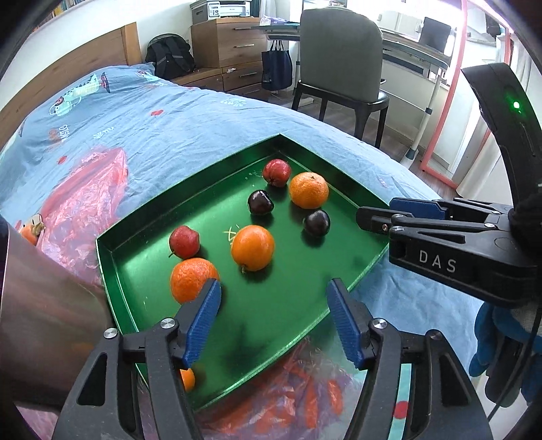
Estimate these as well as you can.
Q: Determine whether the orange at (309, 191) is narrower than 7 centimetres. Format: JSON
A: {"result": true}
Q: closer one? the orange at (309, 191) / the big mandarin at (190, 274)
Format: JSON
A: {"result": "big mandarin"}
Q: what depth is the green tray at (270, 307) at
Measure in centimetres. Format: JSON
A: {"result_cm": 17.9}
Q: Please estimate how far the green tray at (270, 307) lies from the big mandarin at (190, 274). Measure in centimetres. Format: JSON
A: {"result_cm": 7.6}
